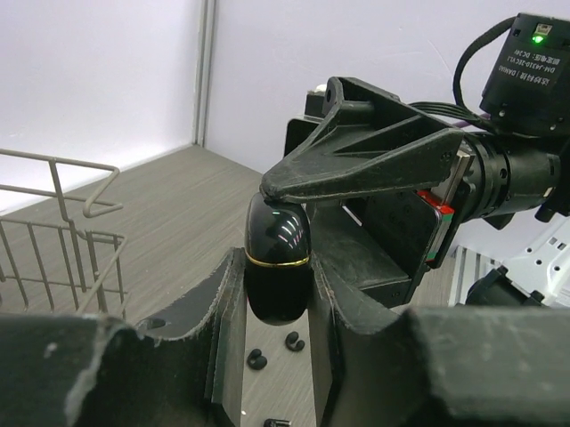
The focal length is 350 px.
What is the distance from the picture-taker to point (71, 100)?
2.052ft

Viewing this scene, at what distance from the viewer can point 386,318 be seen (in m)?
0.076

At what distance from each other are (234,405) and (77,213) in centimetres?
62.1

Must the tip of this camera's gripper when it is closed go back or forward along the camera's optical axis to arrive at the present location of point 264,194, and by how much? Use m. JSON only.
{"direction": "back", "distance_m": 0.029}

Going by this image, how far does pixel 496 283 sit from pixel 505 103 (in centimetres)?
31.8

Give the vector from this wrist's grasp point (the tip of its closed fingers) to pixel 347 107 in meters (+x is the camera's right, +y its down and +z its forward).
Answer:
(0.034, -0.072, 0.023)

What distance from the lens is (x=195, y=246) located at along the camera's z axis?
23.63 inches

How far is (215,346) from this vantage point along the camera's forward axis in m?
0.071

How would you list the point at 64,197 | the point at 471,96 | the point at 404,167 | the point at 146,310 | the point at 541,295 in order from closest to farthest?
the point at 404,167
the point at 64,197
the point at 541,295
the point at 146,310
the point at 471,96

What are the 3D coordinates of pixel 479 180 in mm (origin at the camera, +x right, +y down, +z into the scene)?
(107, -19, 191)

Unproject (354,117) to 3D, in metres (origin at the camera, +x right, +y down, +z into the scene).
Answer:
(0.035, -0.049, 0.175)

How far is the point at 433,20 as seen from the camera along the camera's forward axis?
0.618 meters

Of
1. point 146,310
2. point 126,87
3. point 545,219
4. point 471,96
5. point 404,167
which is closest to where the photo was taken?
point 404,167

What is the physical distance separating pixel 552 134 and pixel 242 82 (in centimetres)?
75.6

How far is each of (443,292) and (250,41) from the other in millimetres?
675

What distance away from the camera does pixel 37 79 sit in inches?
22.12

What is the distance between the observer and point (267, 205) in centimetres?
11.8

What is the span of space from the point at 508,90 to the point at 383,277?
0.422 feet

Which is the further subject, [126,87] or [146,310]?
[126,87]

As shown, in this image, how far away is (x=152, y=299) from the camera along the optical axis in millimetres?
490

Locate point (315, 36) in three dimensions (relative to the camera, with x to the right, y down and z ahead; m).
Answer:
(0.063, -0.373, 0.726)

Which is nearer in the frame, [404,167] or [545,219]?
[404,167]

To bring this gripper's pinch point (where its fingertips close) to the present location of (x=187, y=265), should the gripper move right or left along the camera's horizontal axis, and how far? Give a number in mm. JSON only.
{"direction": "left", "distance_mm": 154}

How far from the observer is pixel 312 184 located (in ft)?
0.397

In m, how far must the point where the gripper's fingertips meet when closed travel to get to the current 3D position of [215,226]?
0.527

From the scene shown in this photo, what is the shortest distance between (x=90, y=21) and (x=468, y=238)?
851 millimetres

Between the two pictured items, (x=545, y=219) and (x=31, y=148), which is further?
(x=31, y=148)
